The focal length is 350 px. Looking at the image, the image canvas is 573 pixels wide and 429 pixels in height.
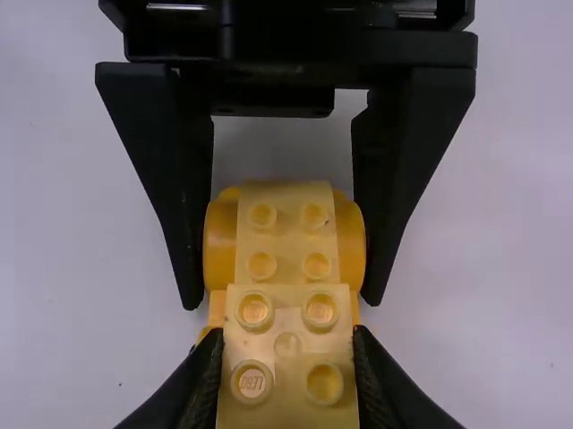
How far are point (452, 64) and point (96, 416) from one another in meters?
0.152

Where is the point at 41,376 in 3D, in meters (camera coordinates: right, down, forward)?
(-0.085, 0.055, 0.120)

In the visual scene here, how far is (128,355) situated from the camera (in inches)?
4.93

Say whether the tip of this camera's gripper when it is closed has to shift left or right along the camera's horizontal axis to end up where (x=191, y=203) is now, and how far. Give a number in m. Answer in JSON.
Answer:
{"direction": "left", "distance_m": 0.029}

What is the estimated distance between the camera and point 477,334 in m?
0.137

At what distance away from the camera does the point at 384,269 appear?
0.116 metres

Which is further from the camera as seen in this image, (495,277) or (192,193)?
(495,277)

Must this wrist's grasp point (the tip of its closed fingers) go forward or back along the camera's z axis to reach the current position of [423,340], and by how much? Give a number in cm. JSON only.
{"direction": "forward", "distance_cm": 4.0}

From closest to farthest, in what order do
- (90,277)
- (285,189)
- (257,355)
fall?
1. (257,355)
2. (285,189)
3. (90,277)

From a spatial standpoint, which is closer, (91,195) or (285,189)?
(285,189)

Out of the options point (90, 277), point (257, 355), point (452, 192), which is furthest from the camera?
point (452, 192)

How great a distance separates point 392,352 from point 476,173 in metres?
0.098

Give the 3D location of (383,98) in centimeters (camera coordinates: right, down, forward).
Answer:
(2.9, -3.7, 10.7)

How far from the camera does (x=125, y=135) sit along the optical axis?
90 millimetres

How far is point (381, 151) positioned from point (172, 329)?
9.7 centimetres

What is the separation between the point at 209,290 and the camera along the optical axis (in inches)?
4.34

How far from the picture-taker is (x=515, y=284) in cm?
14.7

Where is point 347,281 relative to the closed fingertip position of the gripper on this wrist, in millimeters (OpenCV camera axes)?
(18, -16, 13)

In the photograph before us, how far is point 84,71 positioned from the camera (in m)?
0.182

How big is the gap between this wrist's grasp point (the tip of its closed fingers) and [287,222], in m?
0.035

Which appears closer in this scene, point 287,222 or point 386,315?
point 287,222

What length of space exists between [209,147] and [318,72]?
0.055 m

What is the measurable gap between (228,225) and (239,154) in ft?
0.223

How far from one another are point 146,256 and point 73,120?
82 mm

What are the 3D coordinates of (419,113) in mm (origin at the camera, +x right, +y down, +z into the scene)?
(35, -28, 92)

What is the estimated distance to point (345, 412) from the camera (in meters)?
0.081

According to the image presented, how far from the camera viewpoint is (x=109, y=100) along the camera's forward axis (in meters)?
0.086
